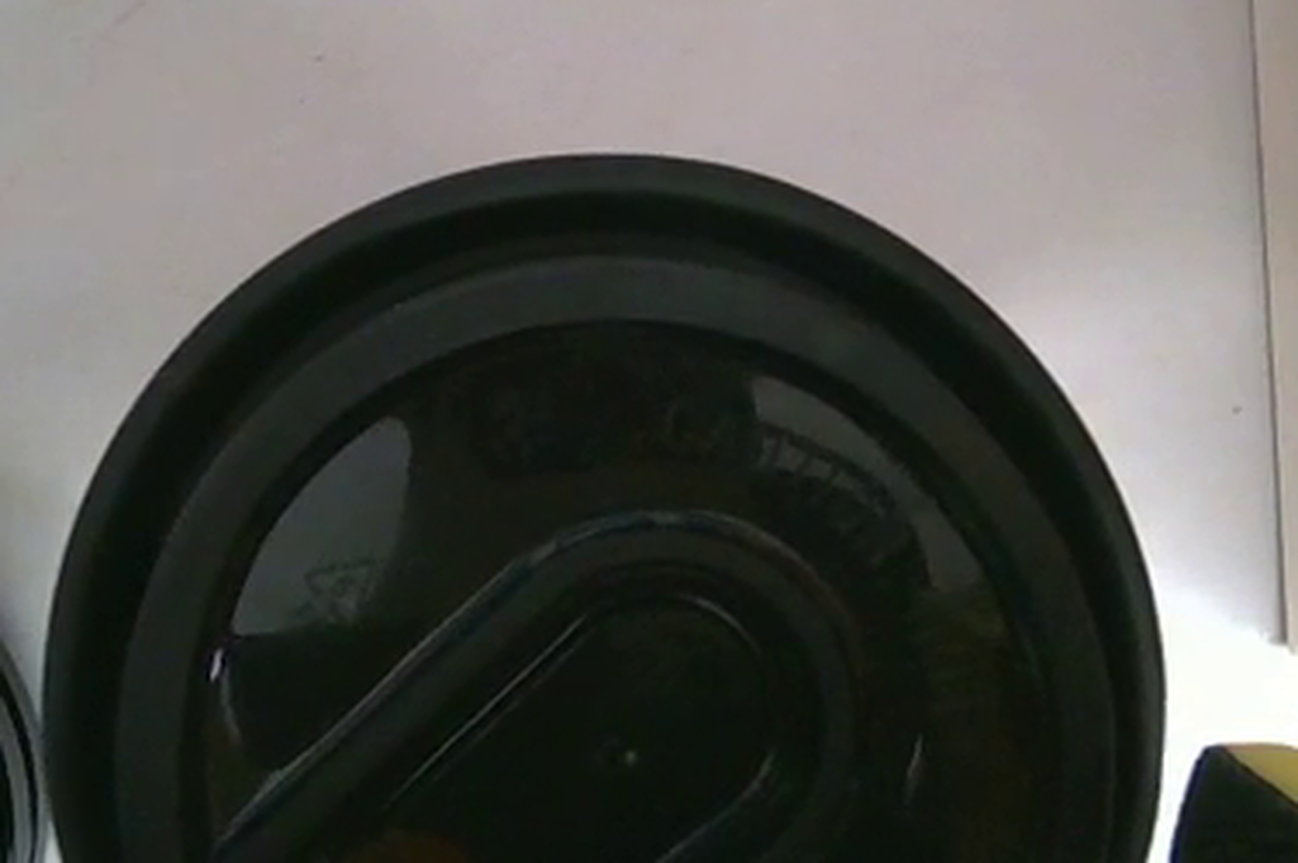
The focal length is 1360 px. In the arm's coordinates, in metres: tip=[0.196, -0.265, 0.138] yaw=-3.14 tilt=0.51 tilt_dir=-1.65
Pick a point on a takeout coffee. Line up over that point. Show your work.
Takeout coffee: pixel (605, 661)
Going straight down, the gripper lands at: (567, 795)
Error right in the image ~ 0.003 m
Error up in the image ~ 0.010 m
Image right, in the arm's axes = (cos(yaw), sin(yaw)) = (cos(-3.14), sin(-3.14)) = (-1.000, -0.002)
Image up, in the arm's axes = (-sin(yaw), cos(yaw)) = (0.002, -1.000)
Move = error right * image right + error up * image up = 0.003 * (-1.000, -0.002) + 0.010 * (0.002, -1.000) = (-0.003, -0.010) m
Goal = tip + move = (0.196, -0.265) + (-0.003, -0.010) = (0.193, -0.275) m
Length of the move = sqrt((-0.003)**2 + (-0.010)**2) = 0.010 m
Already lined up (within 0.02 m)? 0.010 < 0.02, so yes
